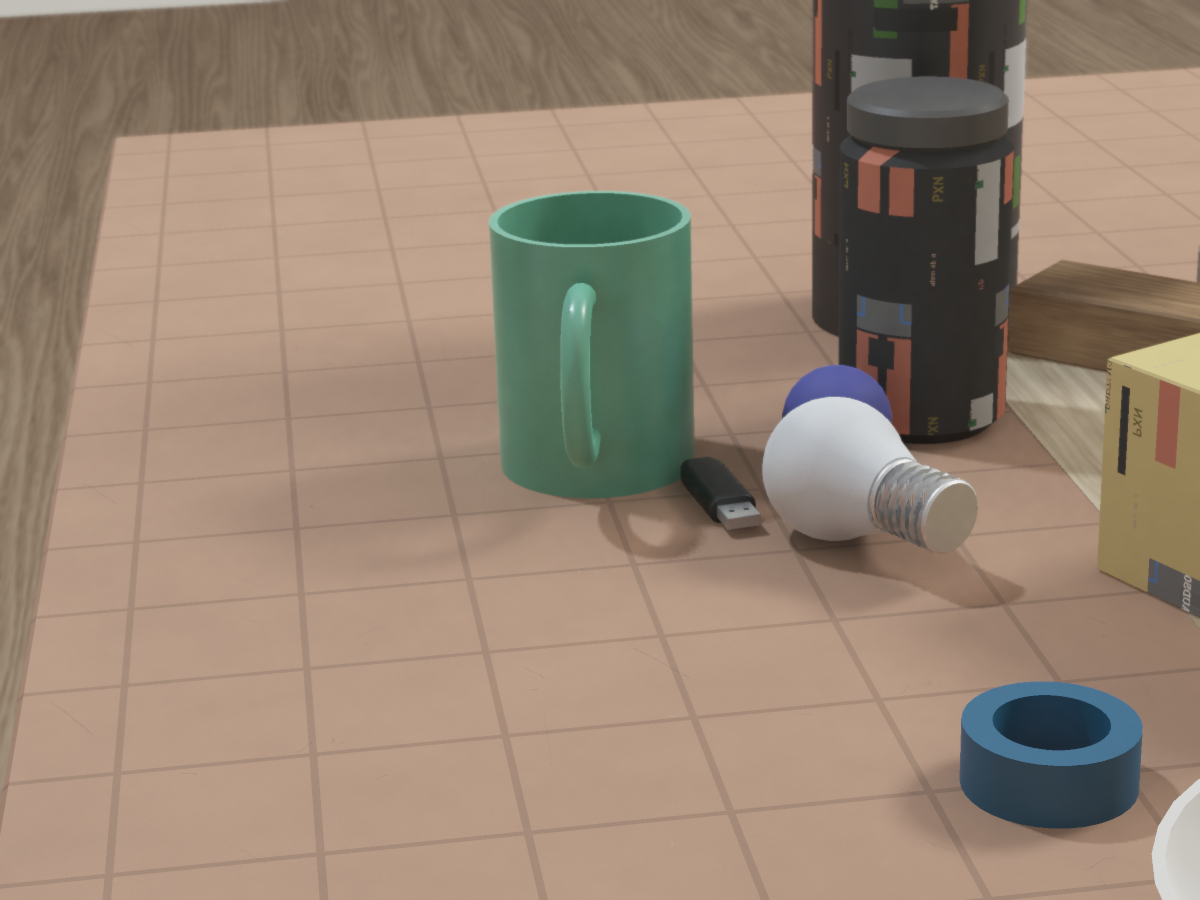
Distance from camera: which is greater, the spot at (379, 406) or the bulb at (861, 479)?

the spot at (379, 406)

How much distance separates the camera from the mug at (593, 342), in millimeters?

842 millimeters

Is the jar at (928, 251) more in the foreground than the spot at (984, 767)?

nope

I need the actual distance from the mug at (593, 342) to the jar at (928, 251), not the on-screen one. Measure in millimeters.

129 millimeters

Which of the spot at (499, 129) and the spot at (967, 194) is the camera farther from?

the spot at (499, 129)

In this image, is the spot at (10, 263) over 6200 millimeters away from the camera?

nope

